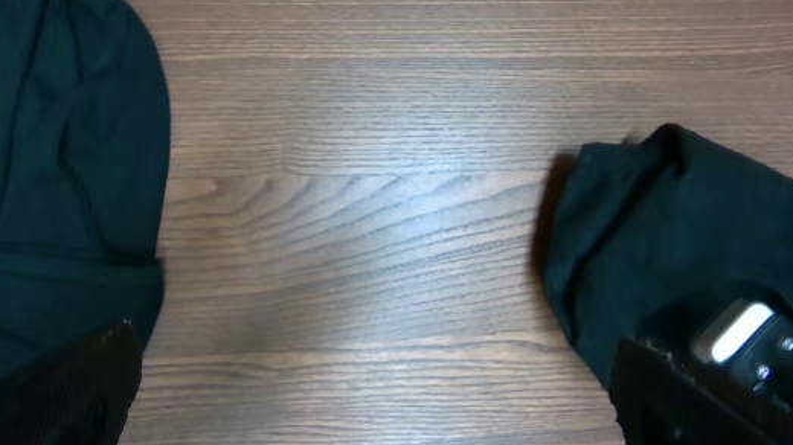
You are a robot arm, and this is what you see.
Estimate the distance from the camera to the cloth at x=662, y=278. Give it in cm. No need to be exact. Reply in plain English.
It's 33 cm away.
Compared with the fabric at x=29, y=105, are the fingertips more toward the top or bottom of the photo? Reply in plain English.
The fingertips are nearer the bottom of the photo than the fabric at x=29, y=105.
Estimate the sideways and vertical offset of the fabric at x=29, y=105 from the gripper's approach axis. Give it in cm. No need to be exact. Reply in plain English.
Move 22 cm to the left and 3 cm down.
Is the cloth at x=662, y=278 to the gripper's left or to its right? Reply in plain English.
The cloth at x=662, y=278? right.
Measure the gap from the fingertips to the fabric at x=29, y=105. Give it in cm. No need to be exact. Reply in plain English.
Looks like 32 cm.
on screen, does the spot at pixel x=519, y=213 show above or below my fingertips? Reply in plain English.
The spot at pixel x=519, y=213 appears above the fingertips in the frame.
